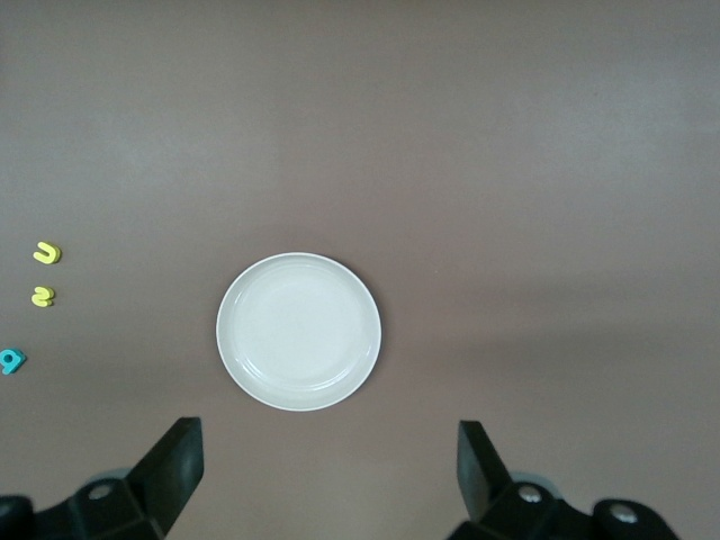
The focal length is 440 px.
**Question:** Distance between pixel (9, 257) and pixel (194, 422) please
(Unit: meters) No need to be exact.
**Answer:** It comes to 0.55 meters.

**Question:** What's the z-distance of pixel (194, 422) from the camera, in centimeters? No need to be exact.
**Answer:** 14 centimeters, roughly.

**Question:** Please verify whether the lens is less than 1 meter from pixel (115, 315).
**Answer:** Yes

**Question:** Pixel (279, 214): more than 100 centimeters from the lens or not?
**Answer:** No

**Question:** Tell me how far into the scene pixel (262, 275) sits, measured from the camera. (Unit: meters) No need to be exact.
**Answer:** 0.53 meters, roughly.

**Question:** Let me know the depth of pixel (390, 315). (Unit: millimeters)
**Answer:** The depth is 545 millimeters.

